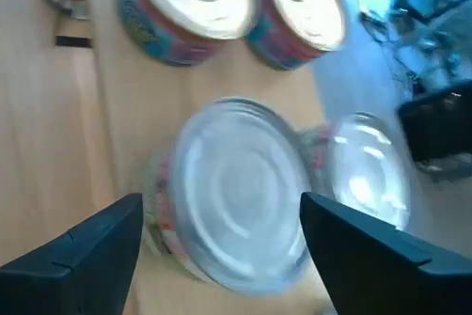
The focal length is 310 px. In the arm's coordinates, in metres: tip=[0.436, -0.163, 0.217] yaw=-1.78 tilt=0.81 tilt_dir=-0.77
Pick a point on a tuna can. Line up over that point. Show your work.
Tuna can: at (183, 17)
Going straight down, the gripper lands at: (203, 209)
Offset right in the image ≈ -0.001 m
Offset up in the image ≈ 0.107 m
Image right, in the arm's axes = (cos(yaw), sin(yaw)) = (cos(-1.78), sin(-1.78)) = (-0.208, -0.978)
Image up, in the arm's axes = (-sin(yaw), cos(yaw)) = (0.978, -0.208)
Move = offset right × image right + offset up × image up = -0.001 × (-0.208, -0.978) + 0.107 × (0.978, -0.208) = (0.105, -0.021) m
Target = tip + move = (0.436, -0.163) + (0.105, -0.021) = (0.541, -0.184) m
Distance to move = √(0.105² + (-0.021)²) = 0.107 m
Lined up before moving (within 0.02 m)? 0.107 ≥ 0.02, so no
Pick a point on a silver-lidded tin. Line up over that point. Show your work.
Silver-lidded tin: at (356, 163)
Going straight down, the gripper lands at: (203, 209)
Offset right in the image ≈ 0.107 m
Offset up in the image ≈ 0.033 m
Image right, in the arm's axes = (cos(yaw), sin(yaw)) = (cos(-1.78), sin(-1.78)) = (-0.208, -0.978)
Image up, in the arm's axes = (-sin(yaw), cos(yaw)) = (0.978, -0.208)
Move = offset right × image right + offset up × image up = 0.107 × (-0.208, -0.978) + 0.033 × (0.978, -0.208) = (0.010, -0.112) m
Target = tip + move = (0.436, -0.163) + (0.010, -0.112) = (0.446, -0.275) m
Distance to move = √(0.010² + (-0.112)²) = 0.112 m
Lined up before moving (within 0.02 m)? 0.112 ≥ 0.02, so no
